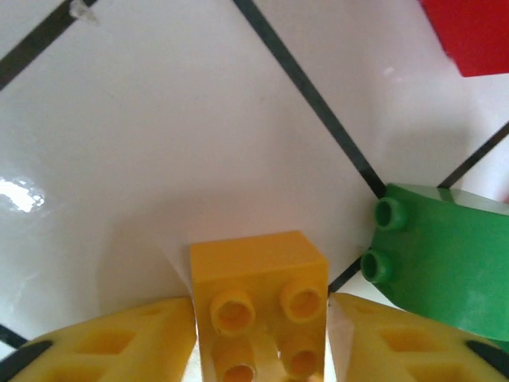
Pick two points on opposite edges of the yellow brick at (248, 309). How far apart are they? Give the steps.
True size ≈ 3.1 cm
Endpoints: (196, 314), (326, 303)
Size in the image = √((326 - 196)² + (314 - 303)²) = 130 px
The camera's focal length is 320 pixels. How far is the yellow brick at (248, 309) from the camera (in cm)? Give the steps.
Depth = focal length · true size / size in the image = 320 · 3.1 / 130 = 7.6 cm
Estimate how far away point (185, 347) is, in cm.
8.2
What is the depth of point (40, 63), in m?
0.066
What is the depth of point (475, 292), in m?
0.074
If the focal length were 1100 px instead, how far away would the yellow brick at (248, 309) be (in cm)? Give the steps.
Depth = focal length · true size / size in the image = 1100 · 3.1 / 130 = 26.2 cm
